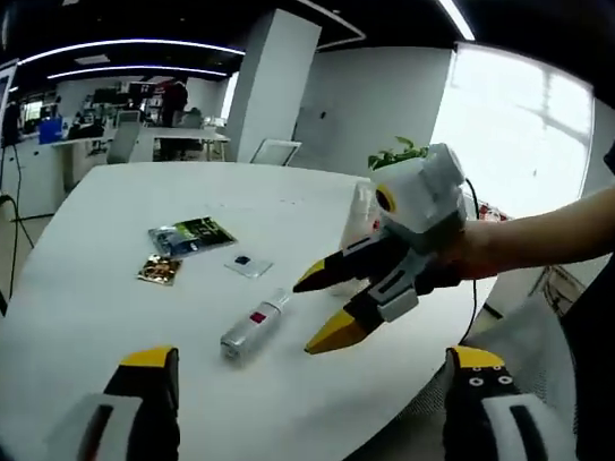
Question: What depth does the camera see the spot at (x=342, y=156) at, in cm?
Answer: 323 cm.

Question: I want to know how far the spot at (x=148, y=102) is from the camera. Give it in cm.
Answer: 352 cm.

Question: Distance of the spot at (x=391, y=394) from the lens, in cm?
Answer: 22 cm.

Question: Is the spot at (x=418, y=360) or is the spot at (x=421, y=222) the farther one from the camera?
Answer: The spot at (x=418, y=360).

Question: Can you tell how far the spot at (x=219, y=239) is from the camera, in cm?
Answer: 45 cm.

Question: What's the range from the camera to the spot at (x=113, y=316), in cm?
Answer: 22 cm.

